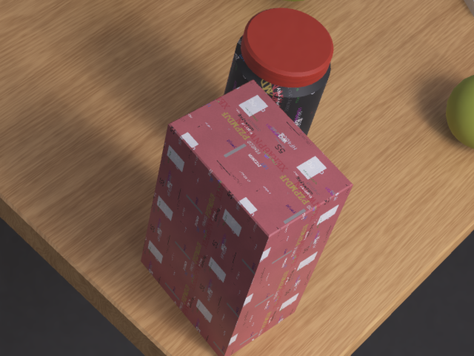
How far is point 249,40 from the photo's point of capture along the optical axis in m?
0.71

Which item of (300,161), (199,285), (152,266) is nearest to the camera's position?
(300,161)

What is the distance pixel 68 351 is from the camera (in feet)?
4.65

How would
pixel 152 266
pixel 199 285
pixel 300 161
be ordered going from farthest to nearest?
pixel 152 266
pixel 199 285
pixel 300 161

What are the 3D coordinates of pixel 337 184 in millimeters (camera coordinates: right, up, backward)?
(59, -4, -628)

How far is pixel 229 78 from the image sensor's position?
74.0 centimetres

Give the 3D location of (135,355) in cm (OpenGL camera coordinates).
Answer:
(-13.5, -23.7, -143.0)

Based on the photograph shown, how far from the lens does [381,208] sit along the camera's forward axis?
2.709 feet

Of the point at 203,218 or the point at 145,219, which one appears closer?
the point at 203,218

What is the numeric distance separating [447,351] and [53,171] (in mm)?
881

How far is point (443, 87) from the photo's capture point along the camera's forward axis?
910 millimetres

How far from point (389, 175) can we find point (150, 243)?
21.8 cm

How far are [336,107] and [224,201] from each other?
28.0 centimetres

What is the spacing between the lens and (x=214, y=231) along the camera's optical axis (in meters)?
0.65

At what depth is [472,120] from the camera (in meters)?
0.84

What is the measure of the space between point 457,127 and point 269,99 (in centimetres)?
24.9

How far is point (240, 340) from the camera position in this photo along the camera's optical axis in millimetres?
718

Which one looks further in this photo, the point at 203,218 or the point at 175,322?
the point at 175,322

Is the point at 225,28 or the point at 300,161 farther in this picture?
the point at 225,28

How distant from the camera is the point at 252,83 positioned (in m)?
0.66

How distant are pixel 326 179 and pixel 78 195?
0.23 m

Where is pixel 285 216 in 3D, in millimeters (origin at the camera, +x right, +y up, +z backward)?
(28, -22, -608)

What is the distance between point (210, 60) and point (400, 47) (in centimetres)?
17.1
